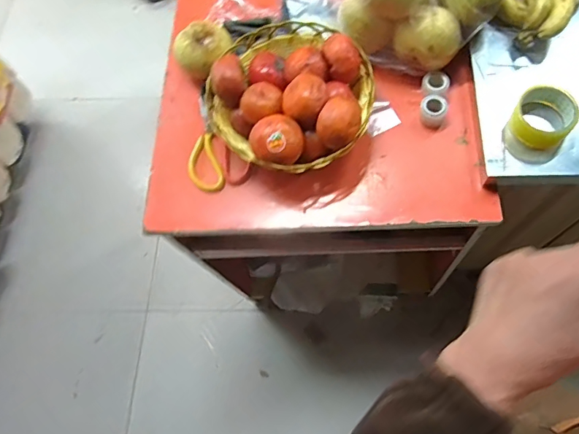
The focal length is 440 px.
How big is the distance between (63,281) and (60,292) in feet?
0.119

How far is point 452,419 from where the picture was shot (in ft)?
0.915

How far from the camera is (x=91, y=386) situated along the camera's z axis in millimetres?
1497

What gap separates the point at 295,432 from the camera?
139.2cm

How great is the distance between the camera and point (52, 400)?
1478 mm

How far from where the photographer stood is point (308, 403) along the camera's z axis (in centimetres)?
141.3

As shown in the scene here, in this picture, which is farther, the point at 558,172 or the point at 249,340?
the point at 249,340

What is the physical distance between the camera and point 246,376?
1.425 m

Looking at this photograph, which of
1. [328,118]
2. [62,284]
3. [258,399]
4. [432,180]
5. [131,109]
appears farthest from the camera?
[131,109]

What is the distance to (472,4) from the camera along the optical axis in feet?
2.129

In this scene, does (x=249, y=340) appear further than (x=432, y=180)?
Yes

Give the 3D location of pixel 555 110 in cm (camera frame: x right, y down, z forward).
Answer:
(42.0, -16.8, 64.8)

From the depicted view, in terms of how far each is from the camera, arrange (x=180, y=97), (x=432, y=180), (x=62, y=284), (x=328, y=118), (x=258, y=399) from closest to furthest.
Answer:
(x=328, y=118) → (x=432, y=180) → (x=180, y=97) → (x=258, y=399) → (x=62, y=284)

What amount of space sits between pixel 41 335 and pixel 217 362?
0.585 m

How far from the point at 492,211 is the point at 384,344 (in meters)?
0.846

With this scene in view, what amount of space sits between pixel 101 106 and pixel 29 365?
953 mm

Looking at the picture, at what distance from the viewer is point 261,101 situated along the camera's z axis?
0.653m

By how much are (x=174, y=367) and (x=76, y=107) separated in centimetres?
107.7

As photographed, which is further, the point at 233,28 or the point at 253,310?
the point at 253,310

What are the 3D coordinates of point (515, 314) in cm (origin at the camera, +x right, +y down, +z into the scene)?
(14.8, 6.4, 27.4)

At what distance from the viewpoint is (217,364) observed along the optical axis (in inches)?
56.68

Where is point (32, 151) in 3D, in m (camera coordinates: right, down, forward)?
(-0.959, -0.253, 1.815)

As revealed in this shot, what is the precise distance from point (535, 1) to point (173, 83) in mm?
625
